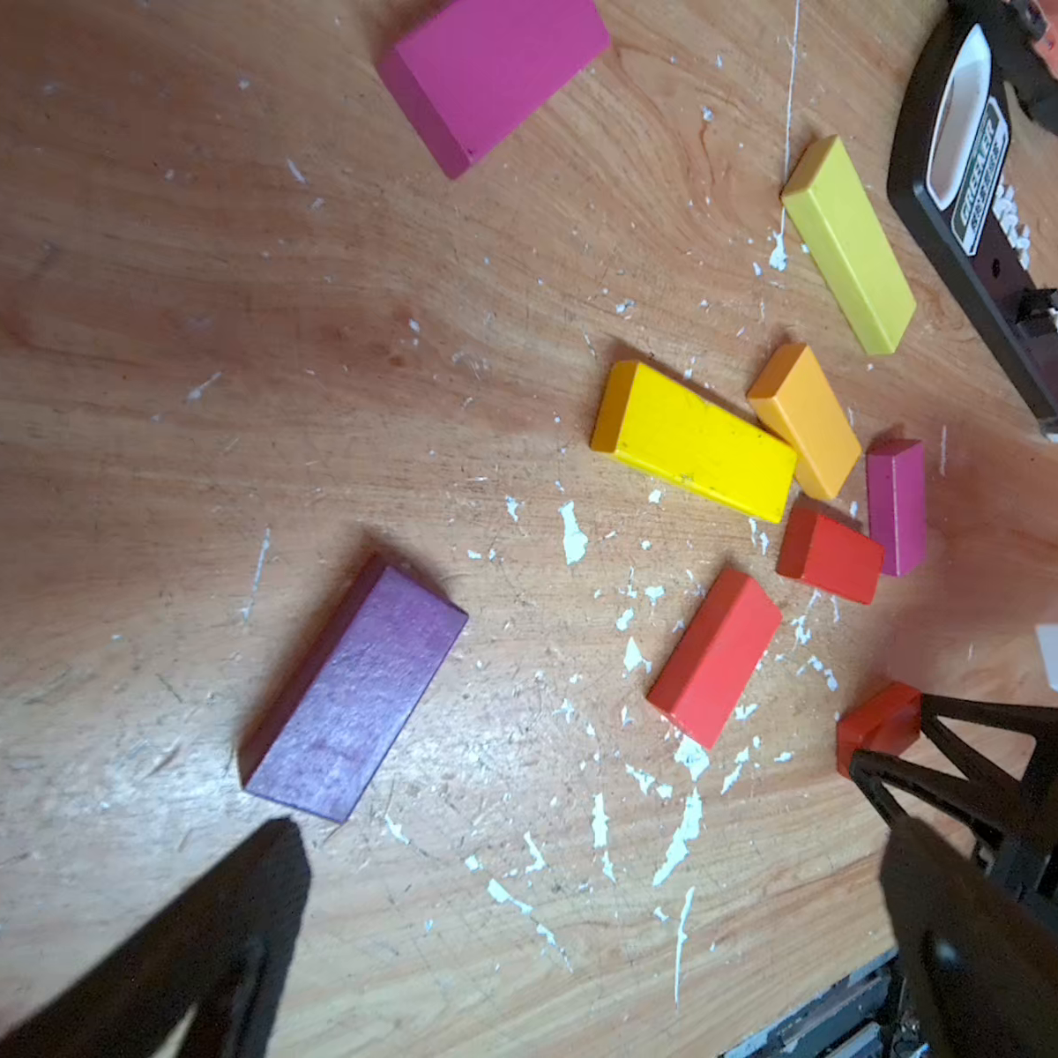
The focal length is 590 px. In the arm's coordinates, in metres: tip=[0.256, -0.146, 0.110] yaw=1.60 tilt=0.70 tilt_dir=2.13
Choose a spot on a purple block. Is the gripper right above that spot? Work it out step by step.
Purple block: at (357, 687)
Going straight down, the gripper lands at: (416, 680)
Error right in the image ≈ -0.015 m
Error up in the image ≈ 0.002 m
Image right, in the arm's axes = (cos(yaw), sin(yaw)) = (cos(1.60), sin(1.60)) = (-0.029, 1.000)
Image up, in the arm's axes = (-sin(yaw), cos(yaw)) = (-1.000, -0.029)
Move = error right · image right + error up · image up = -0.015 · (-0.029, 1.000) + 0.002 · (-1.000, -0.029) = (-0.002, -0.015) m
Target = tip + move = (0.256, -0.146) + (-0.002, -0.015) = (0.254, -0.161) m
Distance to move = √((-0.002)² + (-0.015)²) = 0.015 m
Lined up (within 0.02 m)? 0.015 < 0.02, so yes
